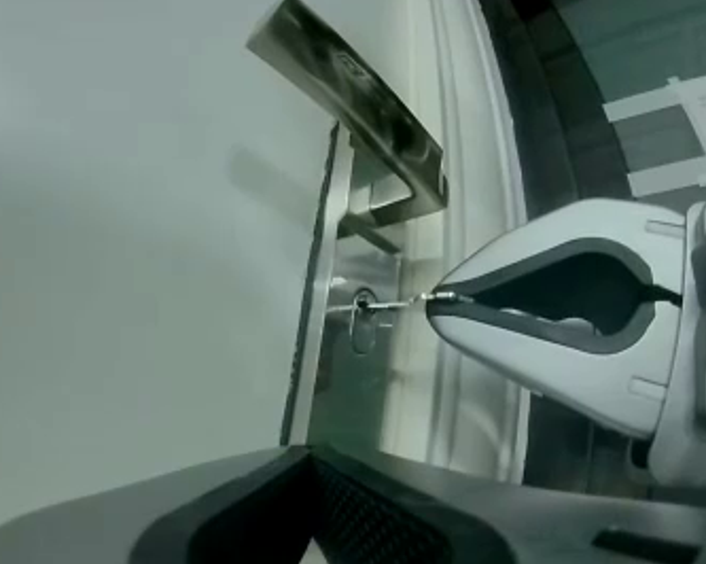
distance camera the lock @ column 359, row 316 7.3 in
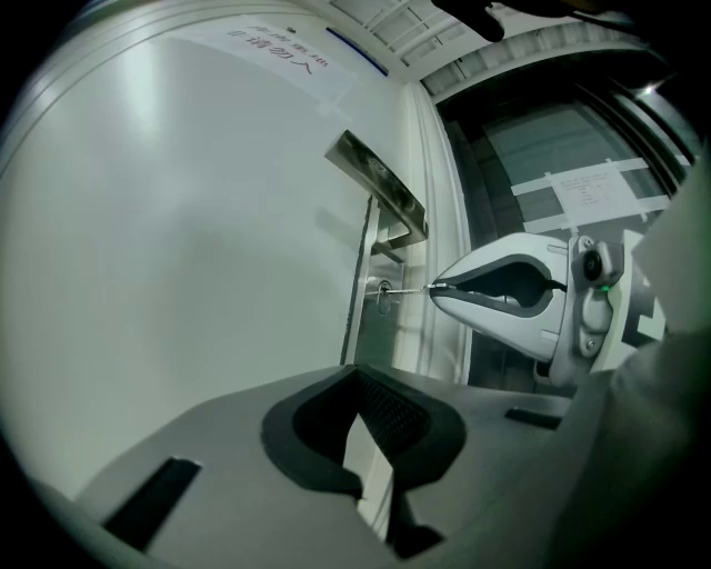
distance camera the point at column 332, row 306 6.1 in
